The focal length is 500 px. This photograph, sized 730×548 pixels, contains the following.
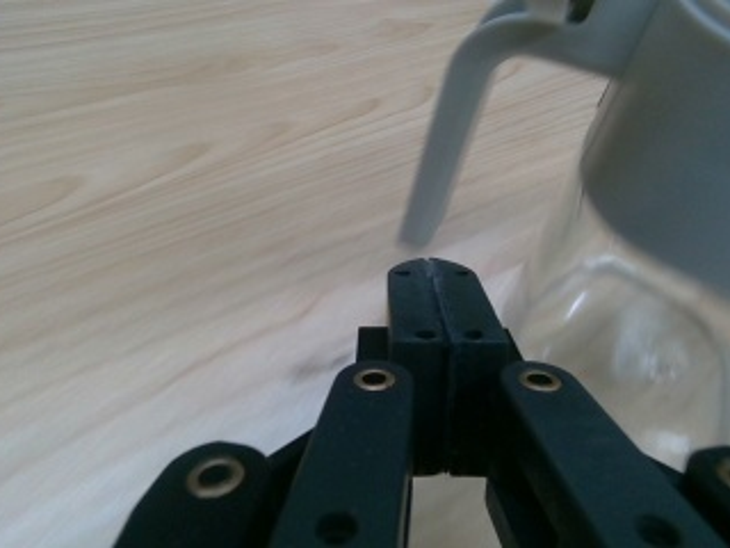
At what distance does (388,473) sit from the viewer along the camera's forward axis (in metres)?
0.055

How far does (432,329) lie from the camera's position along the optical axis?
3.41 inches

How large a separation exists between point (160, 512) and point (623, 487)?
4.9cm

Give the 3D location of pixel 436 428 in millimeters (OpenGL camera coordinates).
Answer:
(12, -26, -84)

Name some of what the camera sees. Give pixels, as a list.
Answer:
- glass wall [626,343]

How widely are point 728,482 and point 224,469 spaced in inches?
2.26

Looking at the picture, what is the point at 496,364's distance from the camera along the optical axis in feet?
0.267

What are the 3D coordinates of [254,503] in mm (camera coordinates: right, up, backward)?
(-12, -25, -54)

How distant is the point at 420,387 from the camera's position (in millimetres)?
83

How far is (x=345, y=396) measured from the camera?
0.229ft

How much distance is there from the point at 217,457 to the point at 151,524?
0.035 feet

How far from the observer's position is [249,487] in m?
0.056

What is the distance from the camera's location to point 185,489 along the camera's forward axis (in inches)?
2.18

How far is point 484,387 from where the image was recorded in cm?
8.2
